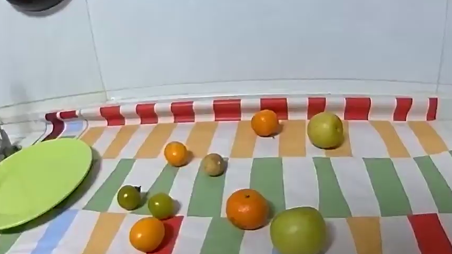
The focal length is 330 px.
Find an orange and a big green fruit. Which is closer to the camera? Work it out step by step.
Orange: at (247, 211), depth ≈ 31.0 cm
Big green fruit: at (297, 230), depth ≈ 26.7 cm
Comparison: 26.7 < 31.0
Answer: big green fruit
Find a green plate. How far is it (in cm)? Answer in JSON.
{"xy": [34, 179], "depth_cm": 41.5}
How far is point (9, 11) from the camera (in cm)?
44.6
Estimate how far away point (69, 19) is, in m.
0.46
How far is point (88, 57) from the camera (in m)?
0.50
